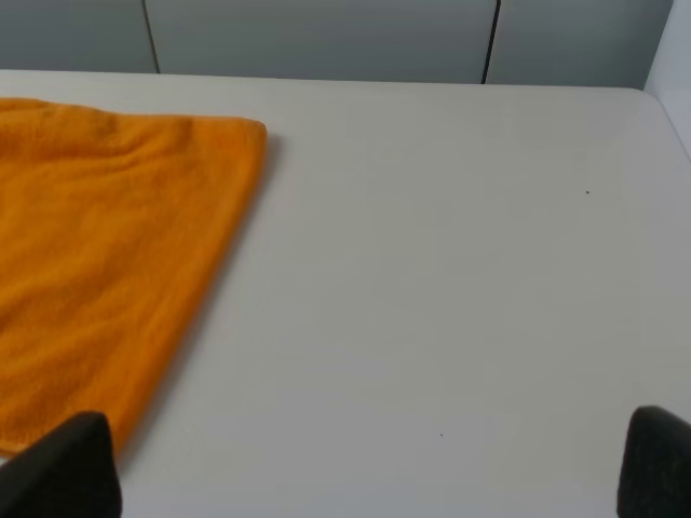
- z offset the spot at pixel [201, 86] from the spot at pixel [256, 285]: 0.180 metres
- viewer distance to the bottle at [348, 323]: no bottle in this image
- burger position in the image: no burger visible
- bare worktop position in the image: [452, 269]
